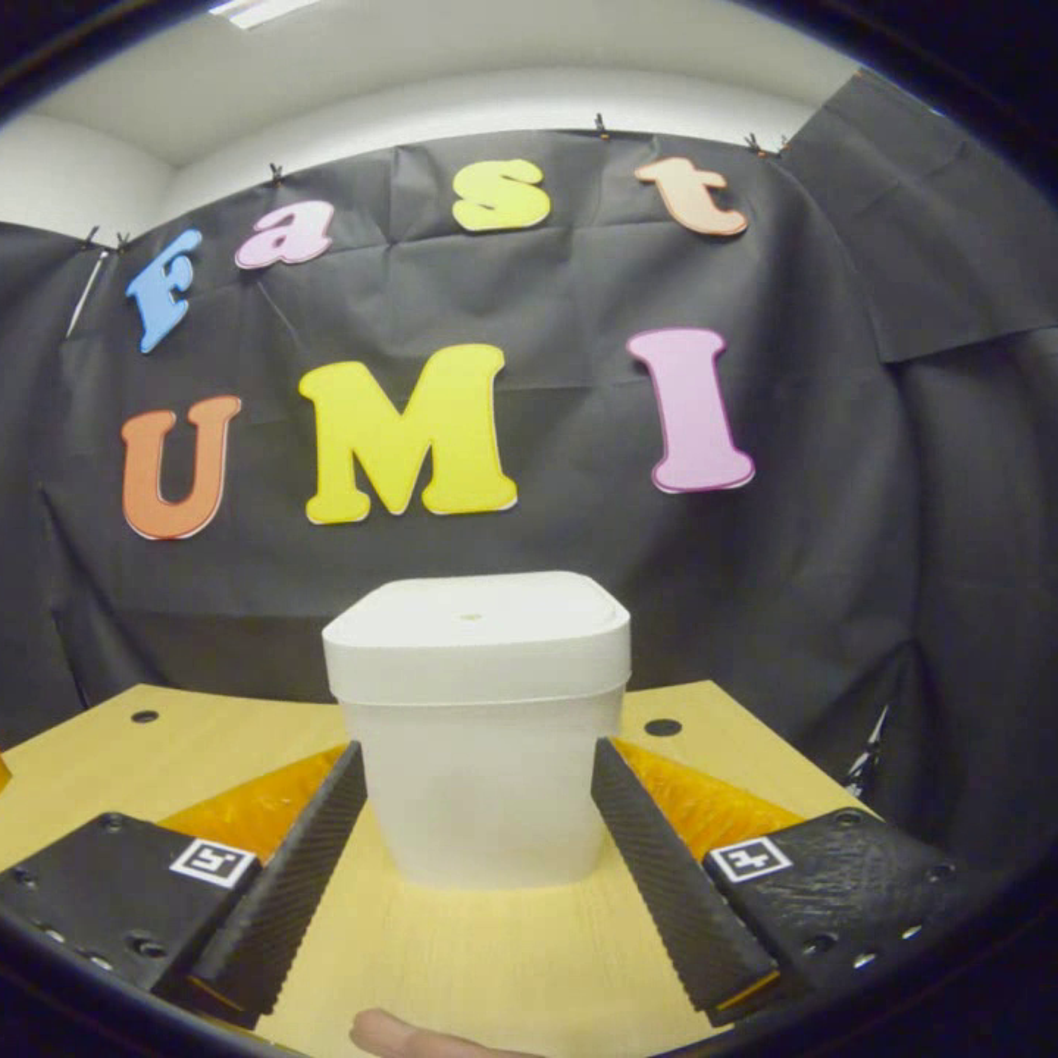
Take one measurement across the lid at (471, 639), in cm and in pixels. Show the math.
Actual size ≈ 18.7 cm
Edge pixels: (324, 648), (628, 630)
Size in the image = √((628 − 324)² + (648 − 630)²) = 305 px
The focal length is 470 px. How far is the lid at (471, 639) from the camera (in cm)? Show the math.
Distance = focal length × actual size ÷ size in the image = 470 × 18.7 ÷ 305 = 28.8 cm
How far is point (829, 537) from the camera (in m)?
0.639
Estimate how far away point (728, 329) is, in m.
0.628
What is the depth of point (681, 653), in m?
0.715
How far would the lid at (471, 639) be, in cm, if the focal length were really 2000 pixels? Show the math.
Distance = focal length × actual size ÷ size in the image = 2000 × 18.7 ÷ 305 = 122.6 cm
